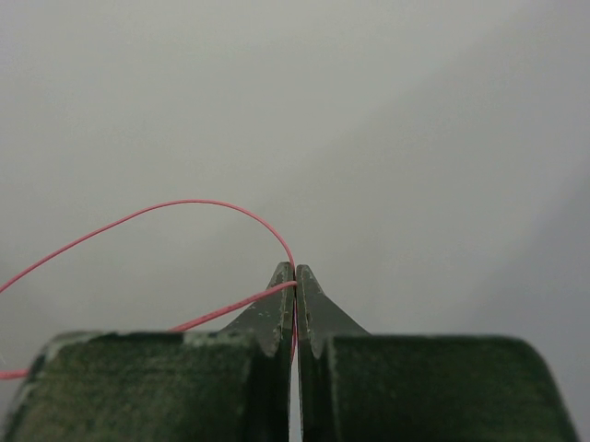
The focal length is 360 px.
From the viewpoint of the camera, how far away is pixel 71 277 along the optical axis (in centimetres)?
51.3

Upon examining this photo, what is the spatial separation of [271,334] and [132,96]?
16.05 inches

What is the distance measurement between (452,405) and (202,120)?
0.41 metres

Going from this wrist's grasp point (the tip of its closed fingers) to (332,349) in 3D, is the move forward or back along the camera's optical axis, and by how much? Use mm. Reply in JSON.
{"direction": "back", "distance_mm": 112}

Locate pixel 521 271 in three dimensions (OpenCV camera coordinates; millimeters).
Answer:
(253, 53, 407)

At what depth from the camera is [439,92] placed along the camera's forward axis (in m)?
0.35

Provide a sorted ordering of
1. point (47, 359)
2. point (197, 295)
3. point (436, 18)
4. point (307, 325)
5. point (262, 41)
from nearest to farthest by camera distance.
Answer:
point (47, 359), point (307, 325), point (436, 18), point (262, 41), point (197, 295)

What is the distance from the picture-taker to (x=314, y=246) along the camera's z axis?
1.422 ft

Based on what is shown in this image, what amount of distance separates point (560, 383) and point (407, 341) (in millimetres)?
564

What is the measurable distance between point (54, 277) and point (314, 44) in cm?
47.7

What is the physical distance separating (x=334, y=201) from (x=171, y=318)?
0.29 m

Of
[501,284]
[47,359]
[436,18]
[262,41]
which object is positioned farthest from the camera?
[501,284]

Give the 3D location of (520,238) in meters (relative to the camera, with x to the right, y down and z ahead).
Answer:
(0.244, 0.015, 0.393)

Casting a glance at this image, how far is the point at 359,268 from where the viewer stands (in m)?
0.44

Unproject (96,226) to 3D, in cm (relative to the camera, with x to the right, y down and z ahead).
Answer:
(-26.6, 0.1, 47.2)

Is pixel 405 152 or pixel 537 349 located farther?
pixel 537 349

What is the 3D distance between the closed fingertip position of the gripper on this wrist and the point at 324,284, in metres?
0.31

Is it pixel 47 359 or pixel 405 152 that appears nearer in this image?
pixel 47 359

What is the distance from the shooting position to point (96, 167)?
441mm

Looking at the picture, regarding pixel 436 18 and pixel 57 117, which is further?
pixel 57 117

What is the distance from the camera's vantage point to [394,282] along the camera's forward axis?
437 millimetres

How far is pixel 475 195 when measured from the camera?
1.254 feet

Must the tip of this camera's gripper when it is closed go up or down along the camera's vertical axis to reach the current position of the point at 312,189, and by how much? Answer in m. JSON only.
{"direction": "up", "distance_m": 0.060}

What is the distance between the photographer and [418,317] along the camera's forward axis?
44.9cm

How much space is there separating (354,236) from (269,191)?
0.364ft

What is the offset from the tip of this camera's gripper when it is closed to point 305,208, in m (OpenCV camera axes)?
(0.010, -0.038, 0.268)

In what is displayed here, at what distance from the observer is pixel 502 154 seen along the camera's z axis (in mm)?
363
